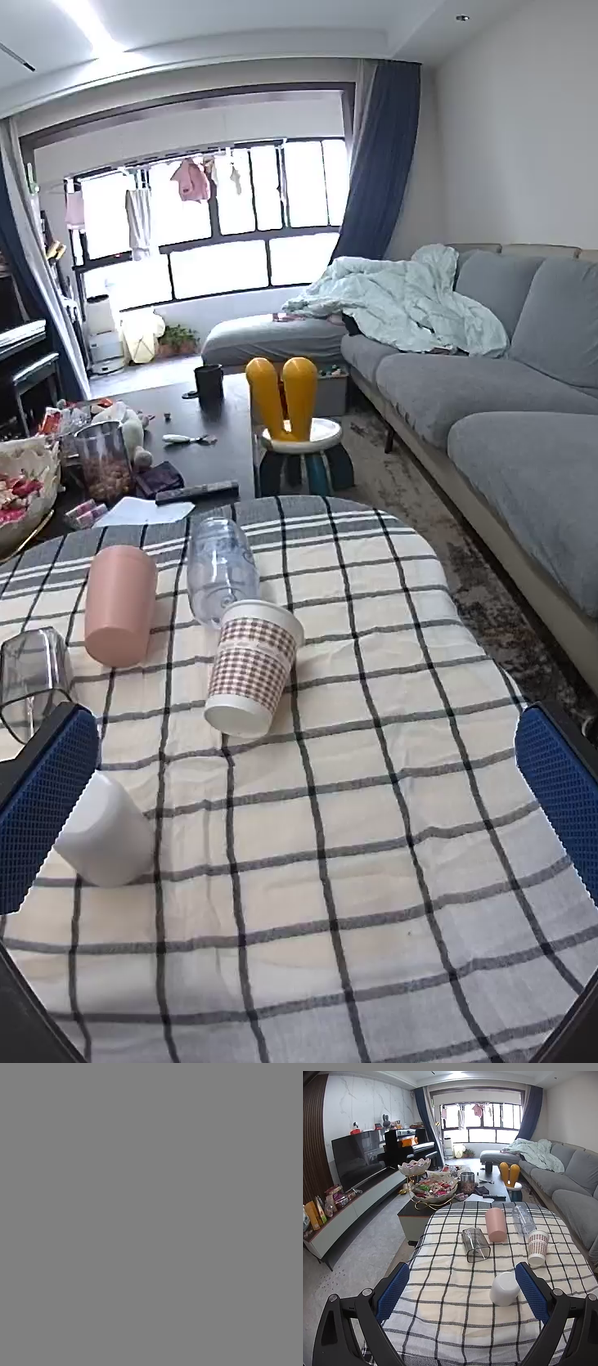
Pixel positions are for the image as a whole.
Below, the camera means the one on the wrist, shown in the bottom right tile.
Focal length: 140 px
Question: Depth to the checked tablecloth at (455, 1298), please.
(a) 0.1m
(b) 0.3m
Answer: (b) 0.3m

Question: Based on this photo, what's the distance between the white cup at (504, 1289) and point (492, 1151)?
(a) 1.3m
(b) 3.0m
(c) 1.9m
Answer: (b) 3.0m

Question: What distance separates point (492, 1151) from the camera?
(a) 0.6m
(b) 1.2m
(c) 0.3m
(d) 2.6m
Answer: (d) 2.6m

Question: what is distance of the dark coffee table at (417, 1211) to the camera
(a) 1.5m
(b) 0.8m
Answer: (b) 0.8m

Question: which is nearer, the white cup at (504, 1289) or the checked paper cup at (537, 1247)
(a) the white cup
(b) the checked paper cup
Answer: (a) the white cup

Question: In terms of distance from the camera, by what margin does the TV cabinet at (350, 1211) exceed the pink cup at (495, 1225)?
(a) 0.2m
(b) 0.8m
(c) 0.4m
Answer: (b) 0.8m

